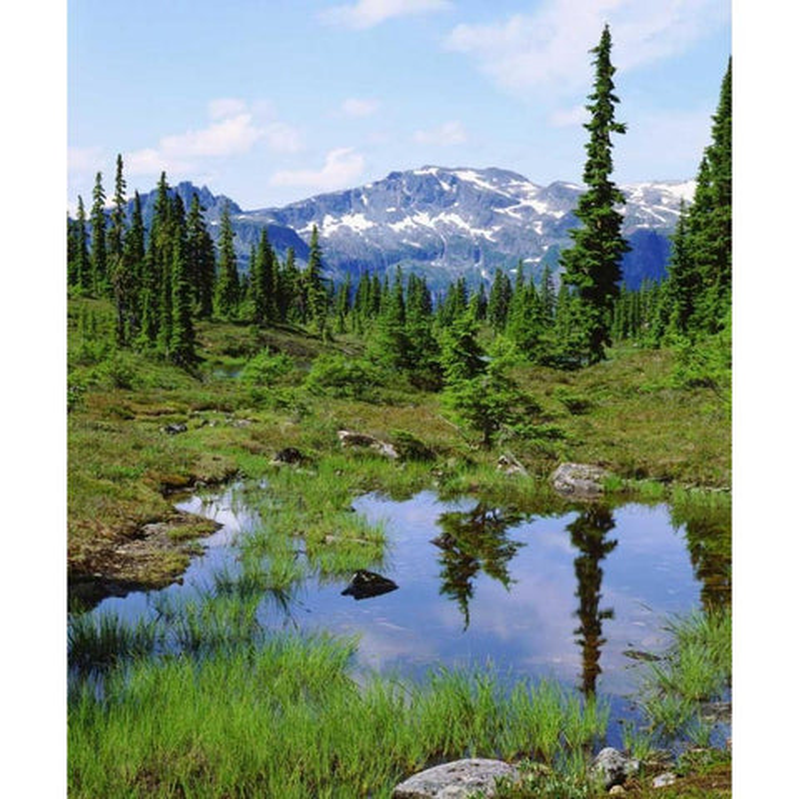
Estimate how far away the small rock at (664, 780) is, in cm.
595.7
